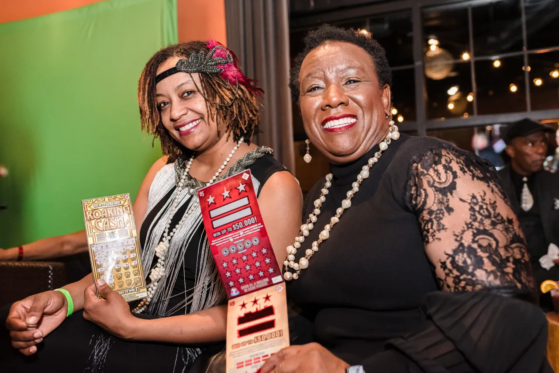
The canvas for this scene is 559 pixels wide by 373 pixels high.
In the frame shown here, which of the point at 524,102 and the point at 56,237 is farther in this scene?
the point at 524,102

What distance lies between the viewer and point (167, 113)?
1.69 metres

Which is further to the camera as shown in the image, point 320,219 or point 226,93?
point 226,93

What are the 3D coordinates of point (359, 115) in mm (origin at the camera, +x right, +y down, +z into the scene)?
(205, -182, 1239)

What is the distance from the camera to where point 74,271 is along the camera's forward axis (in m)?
2.37

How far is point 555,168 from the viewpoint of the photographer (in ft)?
11.2

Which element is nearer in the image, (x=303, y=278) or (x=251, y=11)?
(x=303, y=278)

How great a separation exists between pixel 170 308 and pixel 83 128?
5.63 feet

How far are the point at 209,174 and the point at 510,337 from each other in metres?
1.15

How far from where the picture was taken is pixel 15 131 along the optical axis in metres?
3.08

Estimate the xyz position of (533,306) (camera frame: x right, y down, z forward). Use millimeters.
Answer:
(470, 222, 893)

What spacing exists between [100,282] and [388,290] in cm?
80

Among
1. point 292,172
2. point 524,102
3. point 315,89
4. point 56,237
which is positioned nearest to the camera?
point 315,89

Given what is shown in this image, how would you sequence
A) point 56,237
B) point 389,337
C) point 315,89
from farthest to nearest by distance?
point 56,237
point 315,89
point 389,337

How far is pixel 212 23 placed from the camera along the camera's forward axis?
3.21m

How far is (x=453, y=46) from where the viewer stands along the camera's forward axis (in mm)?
4109

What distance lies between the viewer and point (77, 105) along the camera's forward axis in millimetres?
2936

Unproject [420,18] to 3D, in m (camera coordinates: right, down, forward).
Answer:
(1.01, -1.20, 3.47)

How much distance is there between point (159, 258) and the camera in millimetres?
1644

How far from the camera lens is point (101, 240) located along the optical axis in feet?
4.55

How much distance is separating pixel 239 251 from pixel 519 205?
282cm

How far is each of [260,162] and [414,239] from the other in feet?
2.33

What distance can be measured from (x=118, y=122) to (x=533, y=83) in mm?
3675
